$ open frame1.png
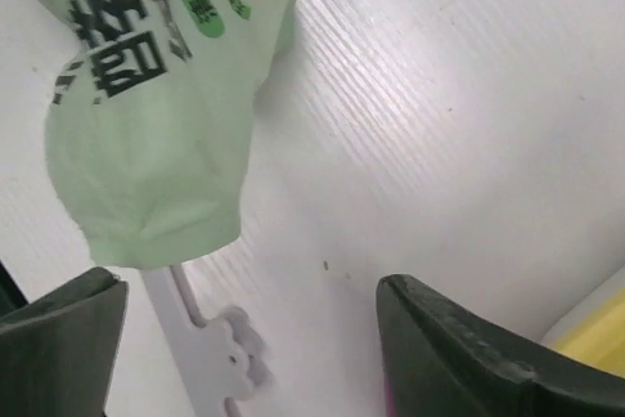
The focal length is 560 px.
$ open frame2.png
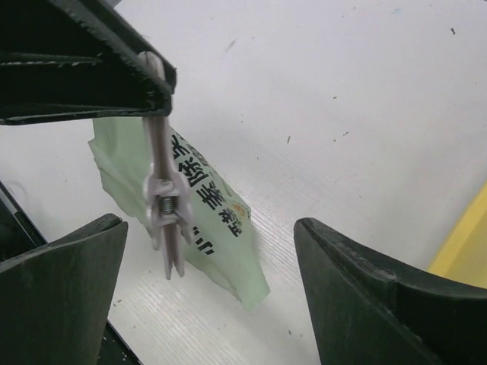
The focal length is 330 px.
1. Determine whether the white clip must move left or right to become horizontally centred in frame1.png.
Right
